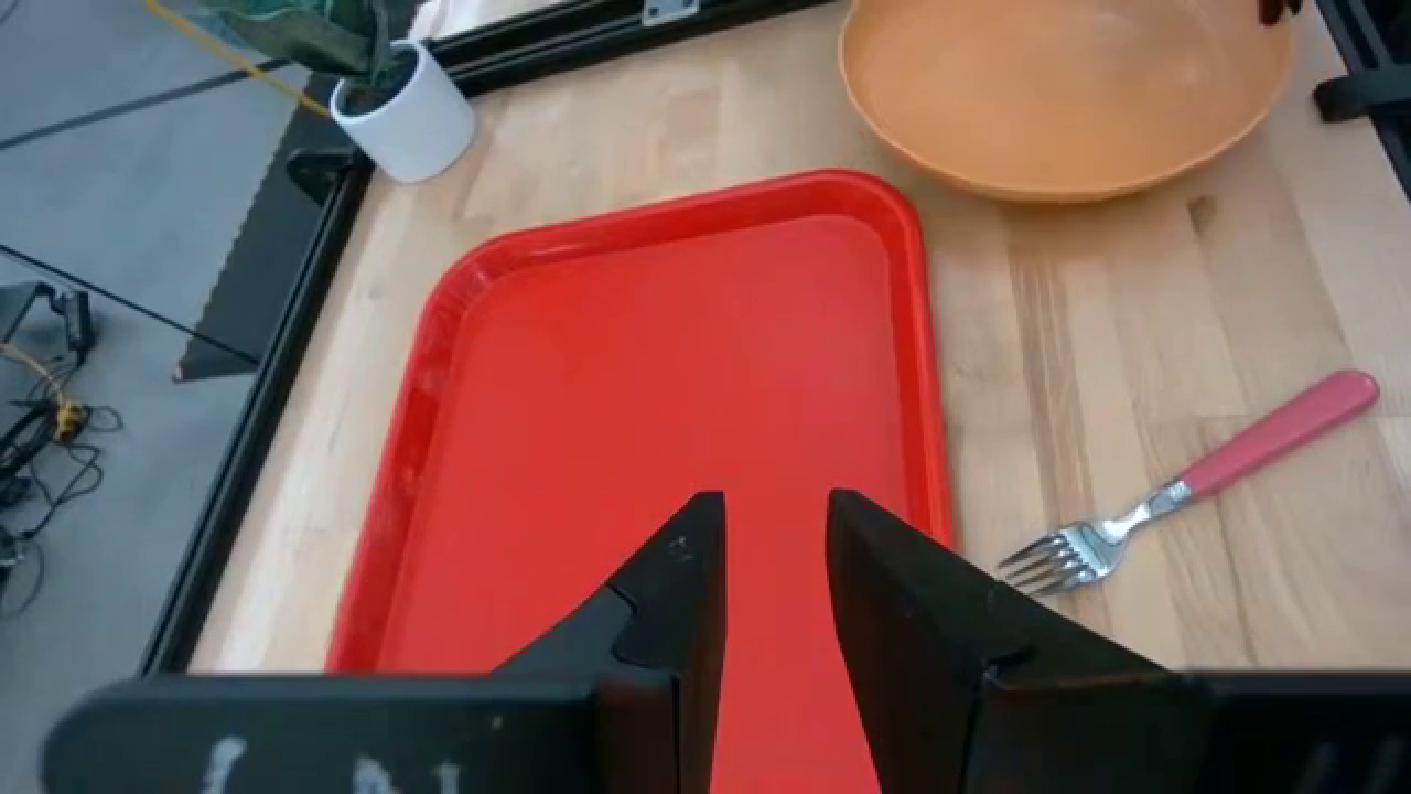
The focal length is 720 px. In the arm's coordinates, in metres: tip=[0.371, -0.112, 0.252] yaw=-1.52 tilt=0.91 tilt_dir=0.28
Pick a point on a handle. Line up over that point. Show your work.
Handle: pixel (1339, 398)
Where the gripper would land: (901, 722)
Error right in the image ≈ 0.209 m
Error up in the image ≈ 0.123 m
Image right, in the arm's axes = (cos(yaw), sin(yaw)) = (cos(-1.52), sin(-1.52)) = (0.051, -0.999)
Image up, in the arm's axes = (-sin(yaw), cos(yaw)) = (0.999, 0.051)
Move = error right * image right + error up * image up = 0.209 * (0.051, -0.999) + 0.123 * (0.999, 0.051) = (0.134, -0.203) m
Goal = tip + move = (0.371, -0.112) + (0.134, -0.203) = (0.505, -0.315) m
Length of the move = sqrt(0.134^2 + (-0.203)^2) = 0.243 m
Lined up before the move (within 0.02 m)? 0.243 >= 0.02, so no
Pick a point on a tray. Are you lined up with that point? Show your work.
Tray: pixel (673, 349)
Where the gripper would land: (901, 722)
Error right in the image ≈ -0.113 m
Error up in the image ≈ 0.224 m
Image right, in the arm's axes = (cos(yaw), sin(yaw)) = (cos(-1.52), sin(-1.52)) = (0.051, -0.999)
Image up, in the arm's axes = (-sin(yaw), cos(yaw)) = (0.999, 0.051)
Move = error right * image right + error up * image up = -0.113 * (0.051, -0.999) + 0.224 * (0.999, 0.051) = (0.218, 0.124) m
Goal = tip + move = (0.371, -0.112) + (0.218, 0.124) = (0.589, 0.012) m
Length of the move = sqrt(0.218^2 + 0.124^2) = 0.251 m
Lined up (within 0.02 m)? 0.251 >= 0.02, so no
